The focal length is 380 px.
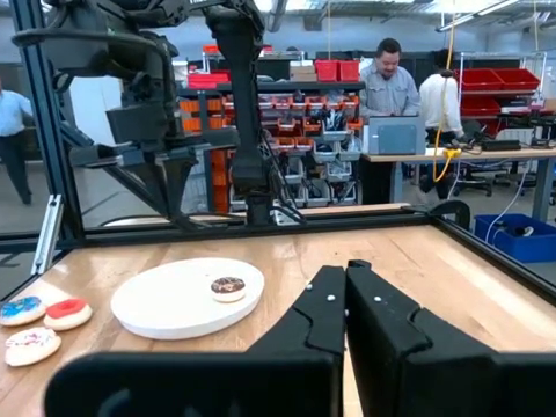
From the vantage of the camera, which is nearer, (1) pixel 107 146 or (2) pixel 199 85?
(1) pixel 107 146

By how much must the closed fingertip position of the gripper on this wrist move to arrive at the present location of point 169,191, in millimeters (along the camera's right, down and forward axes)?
(-144, -38, 336)

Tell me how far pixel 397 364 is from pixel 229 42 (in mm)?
672

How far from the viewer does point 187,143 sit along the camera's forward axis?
17.09 inches

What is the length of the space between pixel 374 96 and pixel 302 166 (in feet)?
2.355

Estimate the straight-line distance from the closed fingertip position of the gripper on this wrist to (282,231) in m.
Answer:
0.663

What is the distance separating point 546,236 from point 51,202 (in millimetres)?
2514

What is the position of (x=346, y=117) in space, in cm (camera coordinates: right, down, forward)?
(45.3, -59.5, 241.7)

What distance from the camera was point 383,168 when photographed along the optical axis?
94.29 inches

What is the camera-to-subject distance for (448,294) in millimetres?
490

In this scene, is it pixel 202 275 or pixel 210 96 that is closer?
pixel 202 275

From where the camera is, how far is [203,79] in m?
2.658

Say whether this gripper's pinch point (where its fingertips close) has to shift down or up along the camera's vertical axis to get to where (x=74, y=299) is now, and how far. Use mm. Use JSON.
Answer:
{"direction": "down", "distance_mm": 99}

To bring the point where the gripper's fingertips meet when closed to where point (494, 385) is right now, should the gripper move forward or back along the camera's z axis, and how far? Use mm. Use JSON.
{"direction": "back", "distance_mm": 74}

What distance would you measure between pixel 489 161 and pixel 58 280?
2.206 metres

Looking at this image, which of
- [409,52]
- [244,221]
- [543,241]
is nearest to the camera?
[244,221]

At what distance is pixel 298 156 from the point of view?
92.15 inches

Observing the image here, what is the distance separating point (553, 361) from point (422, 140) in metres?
2.280

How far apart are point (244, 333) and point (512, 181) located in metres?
4.236

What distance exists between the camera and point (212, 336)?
43.6 cm

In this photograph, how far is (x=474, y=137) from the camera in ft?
7.555

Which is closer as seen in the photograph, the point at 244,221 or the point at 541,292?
the point at 541,292

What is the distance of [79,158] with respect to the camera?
0.423m

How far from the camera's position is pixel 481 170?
3816 millimetres

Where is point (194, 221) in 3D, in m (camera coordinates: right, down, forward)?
(-0.175, 0.028, 0.804)

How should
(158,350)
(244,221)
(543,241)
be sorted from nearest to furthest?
(158,350) < (244,221) < (543,241)

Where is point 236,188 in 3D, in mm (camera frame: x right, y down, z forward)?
(-80, -40, 753)
